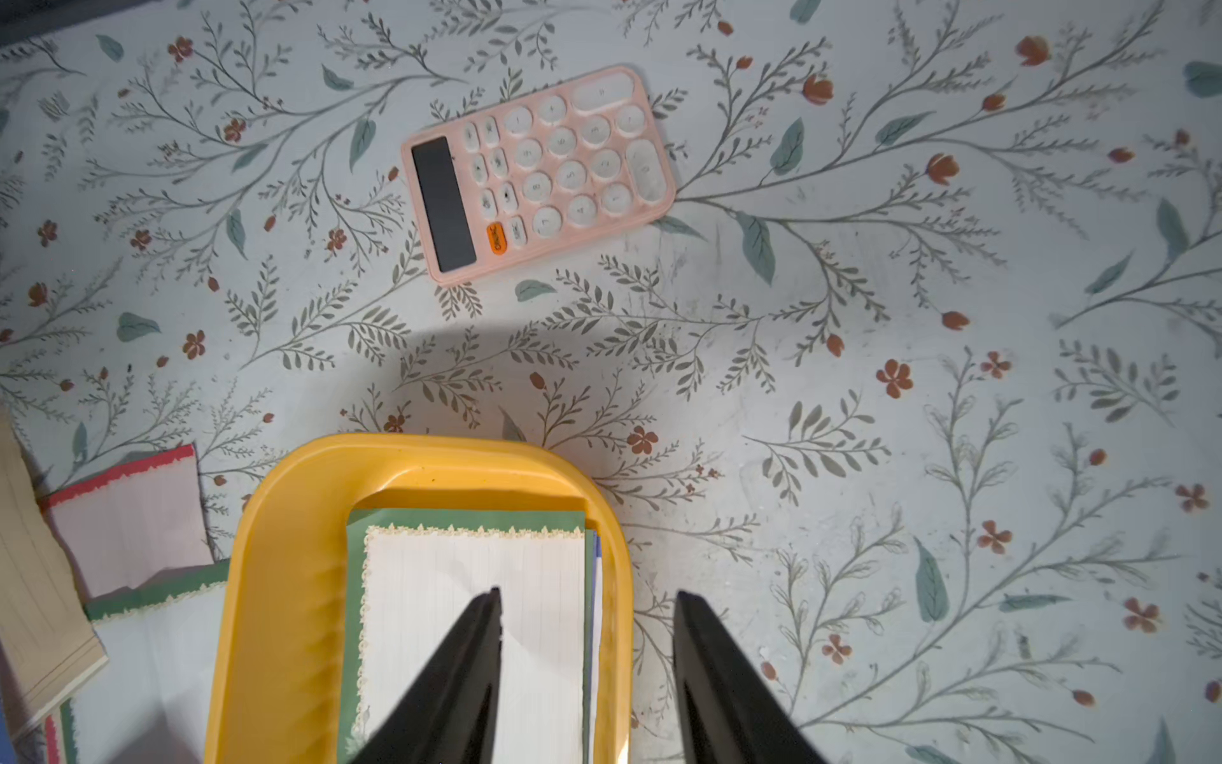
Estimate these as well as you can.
**How big is the pink calculator at [528, 179] along its longest side?**
14.0 cm

**Quick check: width of the pink calculator at [528, 179]?**
8.6 cm

